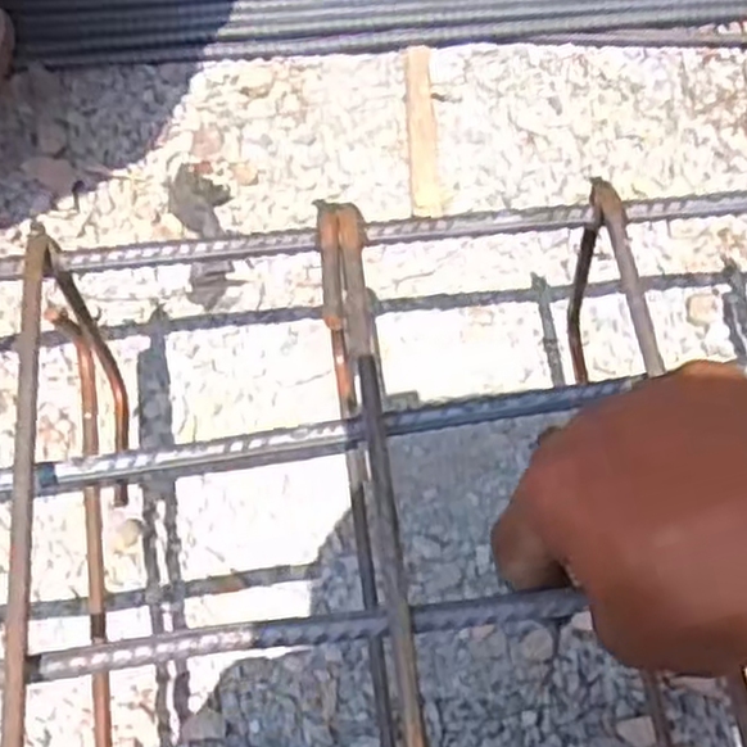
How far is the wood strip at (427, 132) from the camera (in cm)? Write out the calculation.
Opposite edges: (412, 46), (429, 216)
True size ~ 11.1 cm
Size in the image = sqrt((429 - 412)**2 + (216 - 46)**2) = 171 px
Focal length ~ 990 px
Depth = focal length * true size / size in the image = 990 * 11.1 / 171 = 64.3 cm
